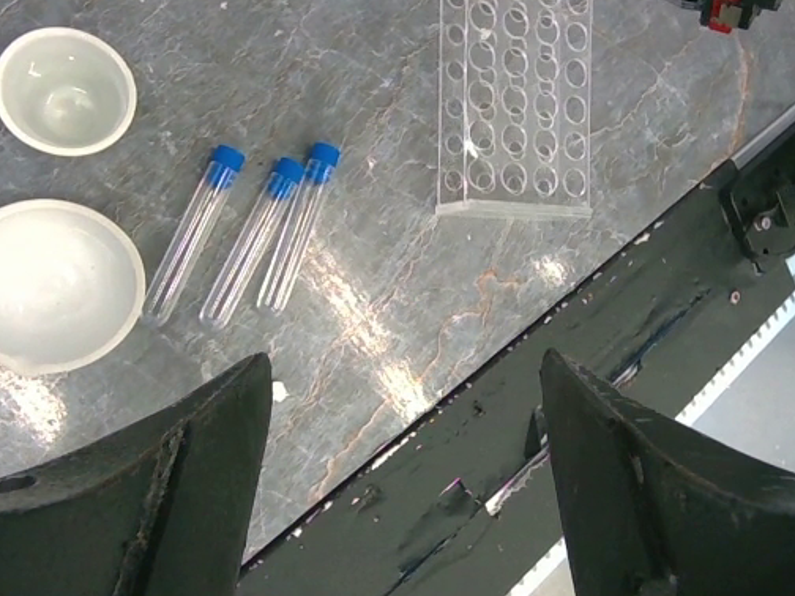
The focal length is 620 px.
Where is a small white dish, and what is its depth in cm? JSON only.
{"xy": [44, 276], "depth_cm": 23.9}
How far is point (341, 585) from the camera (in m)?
0.31
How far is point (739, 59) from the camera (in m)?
0.42
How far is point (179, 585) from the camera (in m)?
0.09
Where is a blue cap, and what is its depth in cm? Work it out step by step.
Pixel: (286, 174)
Edge pixels: (279, 198), (291, 160)
Size in the image = sqrt((291 - 279)**2 + (198 - 160)**2) = 40 px
Physical size ~ 1.8 cm
Depth = focal length * physical size / size in the image = 620 * 1.8 / 40 = 27.9 cm
